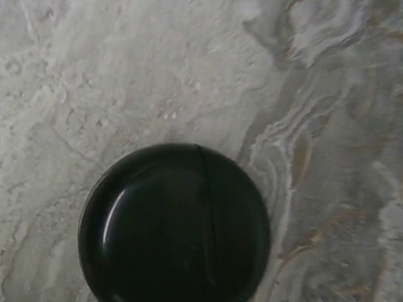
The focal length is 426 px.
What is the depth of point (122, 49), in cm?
11.6
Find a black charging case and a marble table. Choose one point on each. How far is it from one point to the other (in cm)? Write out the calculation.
Black charging case: at (173, 239), depth ≈ 10.2 cm
Marble table: at (20, 74), depth ≈ 11.2 cm
Offset across the image ≈ 5.8 cm
Depth offset = 11.2 − 10.2 = 1.0 cm
Total distance = √(offset across the image² + depth offset²) = √(5.8² + 1.0²) = 5.9 cm
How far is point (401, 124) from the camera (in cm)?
13.0
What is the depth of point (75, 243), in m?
0.117
